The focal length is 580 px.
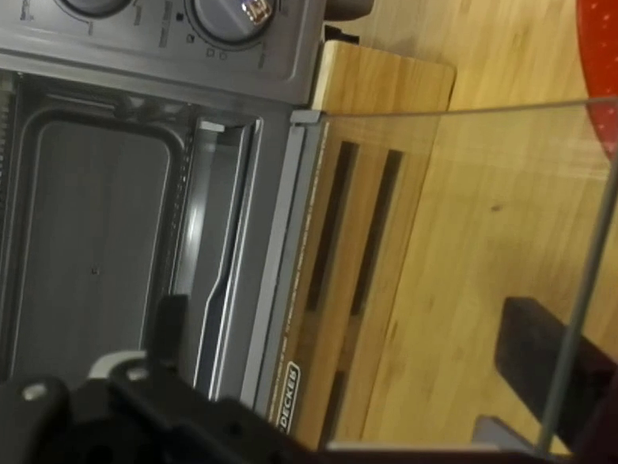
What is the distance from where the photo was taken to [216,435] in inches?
3.44

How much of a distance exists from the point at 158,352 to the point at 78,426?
0.024 meters

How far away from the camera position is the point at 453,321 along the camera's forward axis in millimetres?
252

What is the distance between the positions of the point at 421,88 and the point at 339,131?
0.044 meters

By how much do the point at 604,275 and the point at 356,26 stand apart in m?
0.232

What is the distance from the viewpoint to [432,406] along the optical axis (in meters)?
0.255

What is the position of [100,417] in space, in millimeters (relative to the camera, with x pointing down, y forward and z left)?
(35, 106, 40)

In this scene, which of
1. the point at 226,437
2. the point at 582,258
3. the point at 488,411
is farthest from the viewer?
the point at 488,411

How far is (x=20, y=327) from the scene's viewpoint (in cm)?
48.3

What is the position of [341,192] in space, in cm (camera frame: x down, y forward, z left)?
(-1.9, 28.8, -1.5)

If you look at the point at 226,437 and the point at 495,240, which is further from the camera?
the point at 495,240

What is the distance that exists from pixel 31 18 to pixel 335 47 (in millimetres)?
141

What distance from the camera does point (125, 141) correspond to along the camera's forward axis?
0.483m

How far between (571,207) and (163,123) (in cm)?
35.6

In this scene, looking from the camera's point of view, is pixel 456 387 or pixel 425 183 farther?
pixel 425 183

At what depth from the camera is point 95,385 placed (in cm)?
11.4

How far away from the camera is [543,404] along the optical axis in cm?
14.6

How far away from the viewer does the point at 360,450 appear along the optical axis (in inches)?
3.78

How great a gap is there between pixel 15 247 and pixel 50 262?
0.120 ft

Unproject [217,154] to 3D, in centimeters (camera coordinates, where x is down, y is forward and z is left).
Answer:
(-4.9, 36.6, 5.9)

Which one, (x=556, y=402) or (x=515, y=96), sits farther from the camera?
(x=515, y=96)

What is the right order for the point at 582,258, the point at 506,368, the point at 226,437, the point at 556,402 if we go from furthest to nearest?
the point at 582,258 → the point at 506,368 → the point at 556,402 → the point at 226,437

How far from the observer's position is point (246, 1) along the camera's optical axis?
0.264 metres
